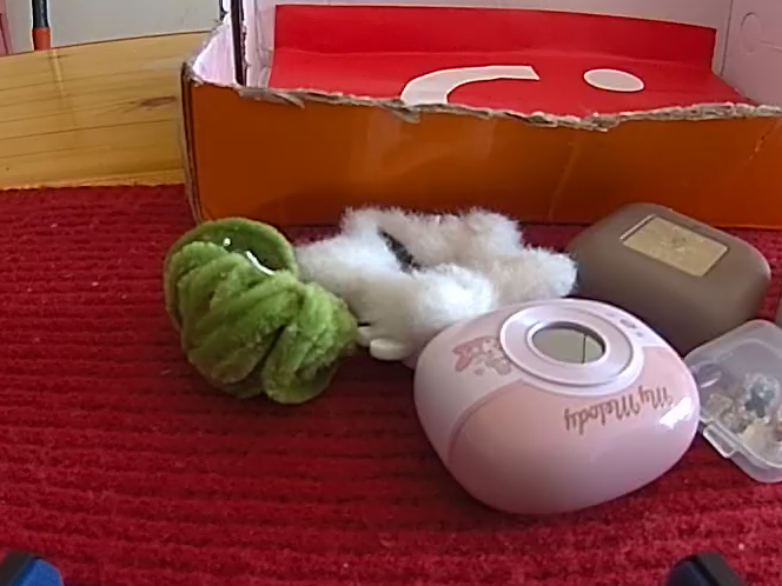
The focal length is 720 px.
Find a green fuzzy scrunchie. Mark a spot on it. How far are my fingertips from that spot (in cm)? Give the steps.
Where the fingertips would meet: pixel (362, 542), depth ≈ 13.1 cm
Green fuzzy scrunchie: pixel (245, 304), depth ≈ 13.4 cm
Forward = object depth - fingertip depth = 13.4 - 13.1 = 0.3 cm
Right of the fingertips ≈ -2.2 cm
Down from the fingertips ≈ -4.4 cm
Total distance = sqrt(forward^2 + right^2 + down^2) = sqrt(0.3^2 + (-2.2)^2 + (-4.4)^2) = 4.9 cm
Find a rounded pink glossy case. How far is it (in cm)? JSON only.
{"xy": [551, 404], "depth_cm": 11.4}
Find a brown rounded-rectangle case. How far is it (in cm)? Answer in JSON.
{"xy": [669, 268], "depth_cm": 15.8}
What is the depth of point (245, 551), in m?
0.12
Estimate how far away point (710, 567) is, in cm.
9.3
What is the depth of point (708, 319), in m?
0.15
